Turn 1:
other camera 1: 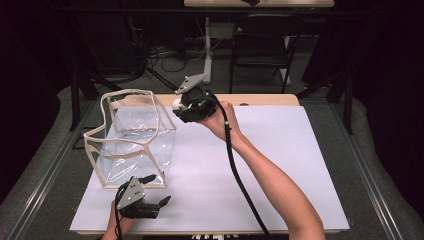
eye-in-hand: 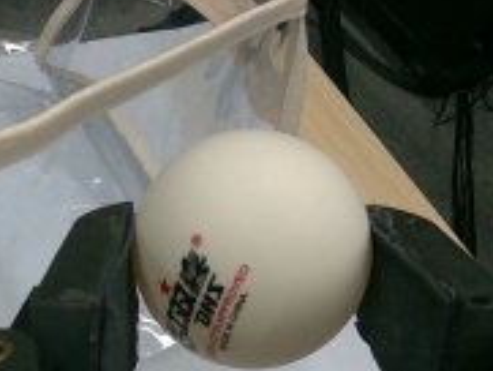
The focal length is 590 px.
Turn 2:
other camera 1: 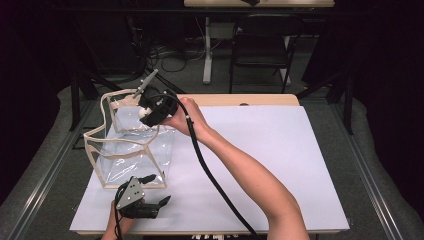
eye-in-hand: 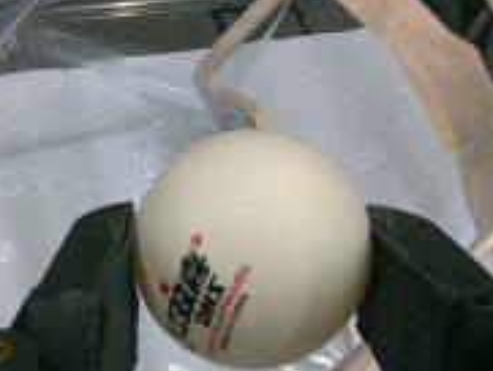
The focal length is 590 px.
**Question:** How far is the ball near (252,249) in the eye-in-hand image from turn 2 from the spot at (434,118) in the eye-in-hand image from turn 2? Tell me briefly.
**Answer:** Approximately 0.398 m.

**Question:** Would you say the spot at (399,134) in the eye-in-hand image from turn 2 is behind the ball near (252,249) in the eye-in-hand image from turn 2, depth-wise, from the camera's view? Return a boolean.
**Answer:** True

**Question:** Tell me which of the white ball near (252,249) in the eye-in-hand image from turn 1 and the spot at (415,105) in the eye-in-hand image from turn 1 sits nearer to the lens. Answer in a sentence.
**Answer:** The white ball near (252,249) in the eye-in-hand image from turn 1 is nearer the lens.

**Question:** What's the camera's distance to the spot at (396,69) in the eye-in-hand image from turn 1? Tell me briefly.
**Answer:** Looks like 1.665 m.

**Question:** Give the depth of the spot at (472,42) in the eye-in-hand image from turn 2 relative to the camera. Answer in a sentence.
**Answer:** I'd estimate 0.271 m.

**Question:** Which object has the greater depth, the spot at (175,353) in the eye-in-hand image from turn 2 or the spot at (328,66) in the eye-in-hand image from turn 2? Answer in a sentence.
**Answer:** The spot at (328,66) in the eye-in-hand image from turn 2 lies farther out.

